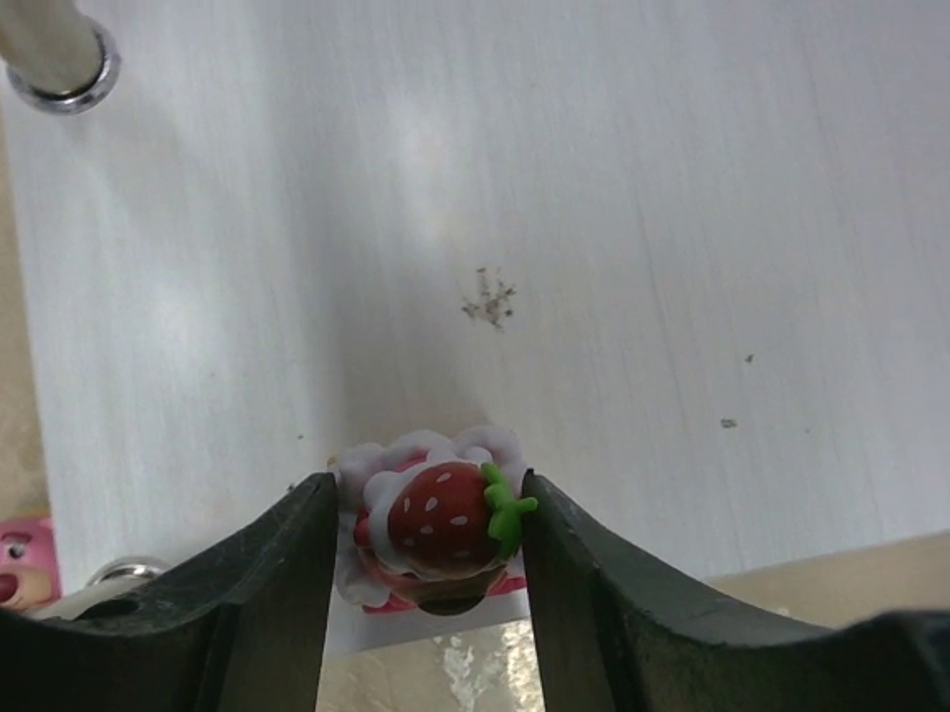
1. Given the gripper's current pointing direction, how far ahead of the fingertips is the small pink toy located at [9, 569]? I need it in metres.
0.007 m in the pointing direction.
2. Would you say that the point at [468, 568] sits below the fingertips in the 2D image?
Yes.
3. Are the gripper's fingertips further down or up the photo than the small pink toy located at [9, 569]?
The gripper's fingertips are further up in the photo.
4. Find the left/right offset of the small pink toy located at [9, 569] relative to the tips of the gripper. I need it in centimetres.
Around 13.1 cm to the left.
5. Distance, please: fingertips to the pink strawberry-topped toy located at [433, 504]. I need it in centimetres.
2.5 cm.
